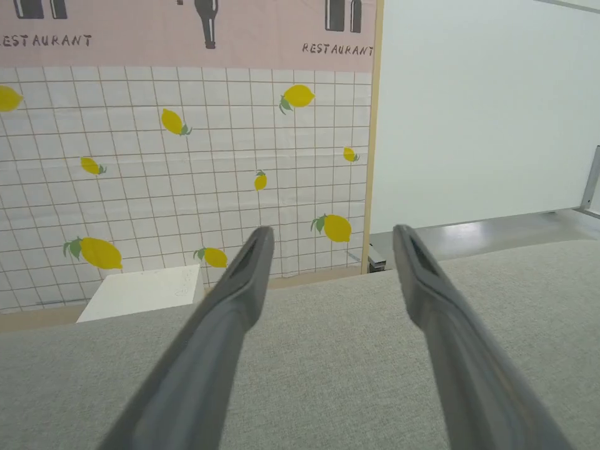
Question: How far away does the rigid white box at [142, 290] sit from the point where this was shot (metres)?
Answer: 0.750 metres

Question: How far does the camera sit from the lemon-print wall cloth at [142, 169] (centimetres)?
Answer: 72.3 centimetres

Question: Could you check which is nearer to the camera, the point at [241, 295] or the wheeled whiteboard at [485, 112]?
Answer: the point at [241, 295]

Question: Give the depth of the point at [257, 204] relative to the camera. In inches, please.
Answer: 32.0 inches

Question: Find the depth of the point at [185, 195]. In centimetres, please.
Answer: 76.9 centimetres

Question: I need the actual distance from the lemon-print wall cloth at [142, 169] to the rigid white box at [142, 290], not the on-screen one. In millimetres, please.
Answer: 284 millimetres

